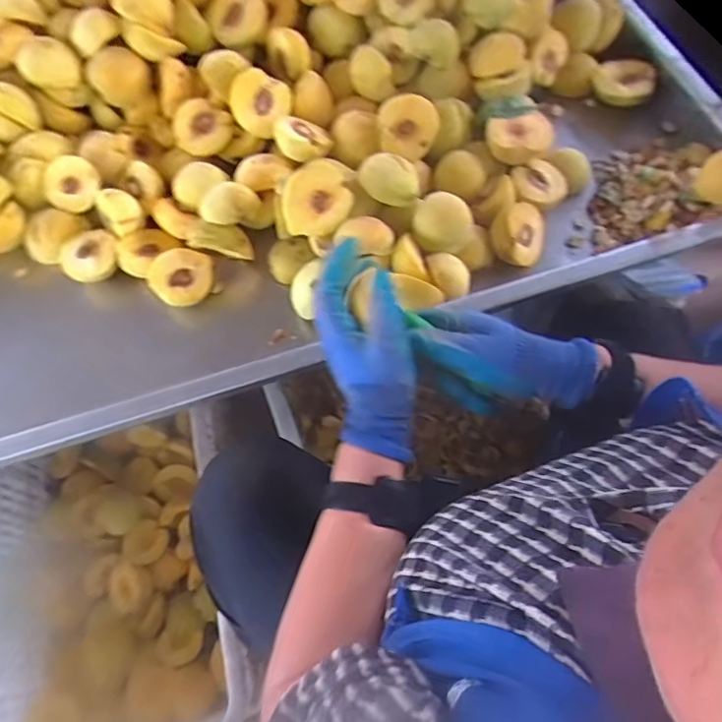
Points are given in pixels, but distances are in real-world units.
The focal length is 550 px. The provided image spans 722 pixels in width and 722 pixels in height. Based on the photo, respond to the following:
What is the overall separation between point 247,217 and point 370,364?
0.274 meters

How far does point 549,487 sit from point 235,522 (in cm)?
31.4

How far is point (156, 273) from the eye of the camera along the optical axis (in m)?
0.633

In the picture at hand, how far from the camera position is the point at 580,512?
0.298 meters

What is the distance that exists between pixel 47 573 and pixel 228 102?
0.741 m

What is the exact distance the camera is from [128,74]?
2.347 ft

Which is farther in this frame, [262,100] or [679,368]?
[262,100]

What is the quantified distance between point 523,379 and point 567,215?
283mm

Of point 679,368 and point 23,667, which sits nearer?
point 679,368

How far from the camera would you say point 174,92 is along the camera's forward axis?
28.58 inches

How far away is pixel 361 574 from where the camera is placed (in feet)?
1.315

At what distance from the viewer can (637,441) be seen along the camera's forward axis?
1.259ft

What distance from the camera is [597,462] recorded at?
1.218 feet

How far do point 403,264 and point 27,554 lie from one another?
28.23 inches

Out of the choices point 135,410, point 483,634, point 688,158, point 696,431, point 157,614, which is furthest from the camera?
point 157,614

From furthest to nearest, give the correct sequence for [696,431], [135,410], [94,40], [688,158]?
[94,40] > [688,158] > [135,410] > [696,431]

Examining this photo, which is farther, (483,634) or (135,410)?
(135,410)

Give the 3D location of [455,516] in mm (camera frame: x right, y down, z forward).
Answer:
(62, 102, 362)

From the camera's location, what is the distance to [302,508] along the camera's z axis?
54.3 centimetres

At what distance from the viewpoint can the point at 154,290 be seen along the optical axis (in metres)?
0.636

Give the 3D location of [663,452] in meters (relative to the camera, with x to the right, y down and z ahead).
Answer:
(0.194, 0.059, 0.354)

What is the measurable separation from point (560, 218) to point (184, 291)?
17.28 inches

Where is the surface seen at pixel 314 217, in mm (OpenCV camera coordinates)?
(-50, -154, 596)
